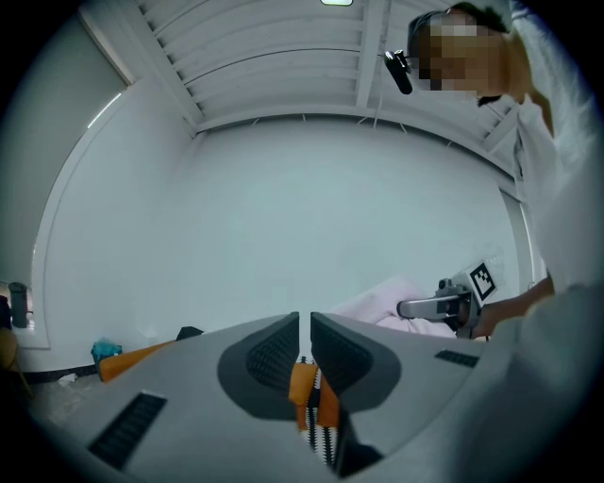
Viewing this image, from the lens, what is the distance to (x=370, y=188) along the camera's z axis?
3.109ft

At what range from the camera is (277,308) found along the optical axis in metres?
0.805

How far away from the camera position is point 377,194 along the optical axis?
930 millimetres

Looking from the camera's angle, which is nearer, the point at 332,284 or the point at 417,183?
the point at 332,284

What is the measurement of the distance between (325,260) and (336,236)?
0.173 m

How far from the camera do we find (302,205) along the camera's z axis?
96.1cm

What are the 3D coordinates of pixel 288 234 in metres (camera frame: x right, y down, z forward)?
(-0.087, -0.042, 0.918)

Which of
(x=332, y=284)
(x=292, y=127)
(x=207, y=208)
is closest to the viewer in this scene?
(x=332, y=284)

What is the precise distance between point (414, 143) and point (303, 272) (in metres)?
1.616

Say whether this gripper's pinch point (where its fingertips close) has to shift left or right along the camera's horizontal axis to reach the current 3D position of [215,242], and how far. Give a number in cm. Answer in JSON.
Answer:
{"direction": "left", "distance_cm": 63.6}

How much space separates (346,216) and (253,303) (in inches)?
32.34

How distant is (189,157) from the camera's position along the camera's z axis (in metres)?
1.198

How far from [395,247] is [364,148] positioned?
873 millimetres

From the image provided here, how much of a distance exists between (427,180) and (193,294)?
2.059 m

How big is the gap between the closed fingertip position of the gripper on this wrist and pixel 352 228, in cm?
85.0

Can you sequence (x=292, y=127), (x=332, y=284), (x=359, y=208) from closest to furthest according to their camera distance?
(x=332, y=284)
(x=359, y=208)
(x=292, y=127)

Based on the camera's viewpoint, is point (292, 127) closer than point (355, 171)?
No

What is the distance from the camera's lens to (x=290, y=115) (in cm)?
124.1

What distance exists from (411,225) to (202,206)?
5.323 feet

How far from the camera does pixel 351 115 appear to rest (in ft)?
3.705

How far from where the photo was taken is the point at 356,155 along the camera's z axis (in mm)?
1033

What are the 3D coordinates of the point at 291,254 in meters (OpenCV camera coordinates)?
(-0.066, 0.084, 0.883)

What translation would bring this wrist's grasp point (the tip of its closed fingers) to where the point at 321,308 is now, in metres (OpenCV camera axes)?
(0.106, 0.339, 0.670)

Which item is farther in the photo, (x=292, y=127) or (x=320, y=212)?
(x=292, y=127)

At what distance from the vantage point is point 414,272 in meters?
0.774

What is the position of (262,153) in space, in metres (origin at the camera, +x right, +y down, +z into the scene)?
(-0.345, -0.779, 1.124)

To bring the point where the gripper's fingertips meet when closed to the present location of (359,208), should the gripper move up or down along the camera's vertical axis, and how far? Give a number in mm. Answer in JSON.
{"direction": "up", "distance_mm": 271}
